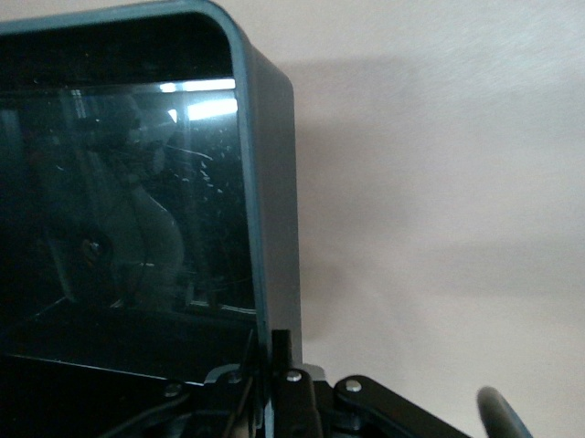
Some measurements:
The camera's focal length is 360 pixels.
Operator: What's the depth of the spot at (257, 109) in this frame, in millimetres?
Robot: Approximately 101 mm.
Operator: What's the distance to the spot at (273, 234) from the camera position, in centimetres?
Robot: 12.4 cm or so.
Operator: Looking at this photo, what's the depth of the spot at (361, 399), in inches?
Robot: I'd estimate 4.1 in.
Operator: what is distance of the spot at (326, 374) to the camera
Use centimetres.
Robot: Depth: 28.9 cm.
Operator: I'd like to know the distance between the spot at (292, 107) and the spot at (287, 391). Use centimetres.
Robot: My estimate is 11.6 cm.
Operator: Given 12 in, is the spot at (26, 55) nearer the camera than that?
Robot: Yes
